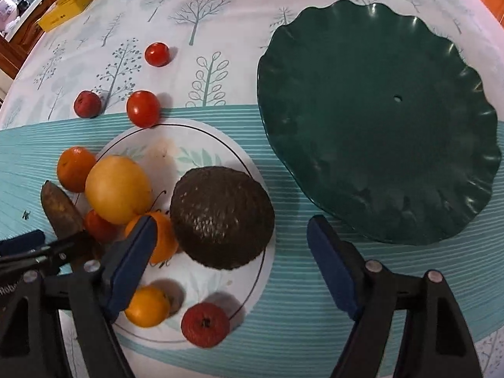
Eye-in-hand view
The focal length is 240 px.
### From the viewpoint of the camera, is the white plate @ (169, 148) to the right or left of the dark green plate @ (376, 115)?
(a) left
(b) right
(a)

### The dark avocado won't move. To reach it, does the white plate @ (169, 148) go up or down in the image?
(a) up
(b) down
(b)

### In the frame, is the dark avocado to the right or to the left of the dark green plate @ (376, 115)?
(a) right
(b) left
(b)

